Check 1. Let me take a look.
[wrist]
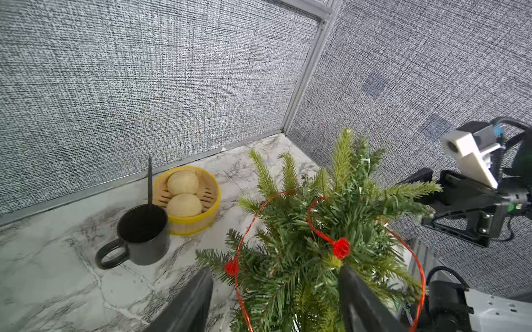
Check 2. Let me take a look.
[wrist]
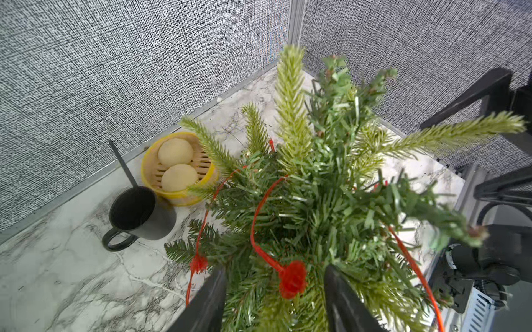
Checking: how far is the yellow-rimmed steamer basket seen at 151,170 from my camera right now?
42.9 centimetres.
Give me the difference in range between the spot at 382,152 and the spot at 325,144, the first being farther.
3.2 centimetres.
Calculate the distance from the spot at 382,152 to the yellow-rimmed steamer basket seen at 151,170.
46.4 centimetres.
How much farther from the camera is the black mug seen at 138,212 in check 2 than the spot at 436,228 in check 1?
11.5 centimetres.
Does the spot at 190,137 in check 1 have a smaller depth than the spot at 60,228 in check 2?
No.
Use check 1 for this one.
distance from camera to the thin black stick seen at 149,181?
35.6 centimetres.
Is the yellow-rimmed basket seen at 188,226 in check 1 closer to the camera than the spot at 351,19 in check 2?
Yes.
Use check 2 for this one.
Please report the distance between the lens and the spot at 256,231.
14.7 centimetres.
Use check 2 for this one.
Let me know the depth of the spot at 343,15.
56.5 centimetres.
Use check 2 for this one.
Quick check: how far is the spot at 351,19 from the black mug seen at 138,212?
74.2 centimetres.
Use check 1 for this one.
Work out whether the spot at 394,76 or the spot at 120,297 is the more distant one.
The spot at 394,76.
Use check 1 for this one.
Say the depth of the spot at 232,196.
56.6 centimetres.
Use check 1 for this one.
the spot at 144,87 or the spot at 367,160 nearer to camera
The spot at 367,160.
